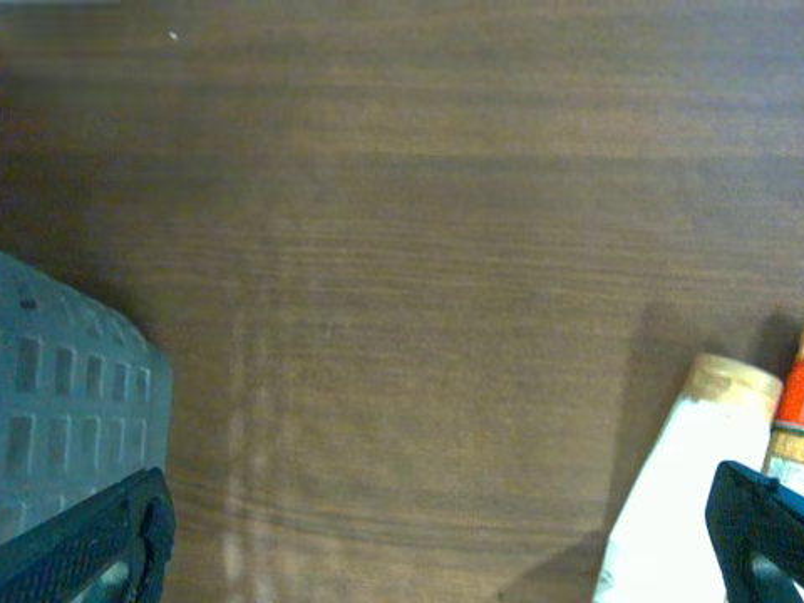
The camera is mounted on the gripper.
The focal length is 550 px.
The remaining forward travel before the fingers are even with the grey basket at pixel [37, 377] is 13.2 centimetres.
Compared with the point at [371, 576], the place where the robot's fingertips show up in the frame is higher.
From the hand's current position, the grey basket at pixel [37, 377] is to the left.
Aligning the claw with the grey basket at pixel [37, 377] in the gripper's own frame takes 18.3 centimetres left and 6.5 centimetres down.
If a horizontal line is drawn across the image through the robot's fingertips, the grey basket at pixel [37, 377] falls above it.
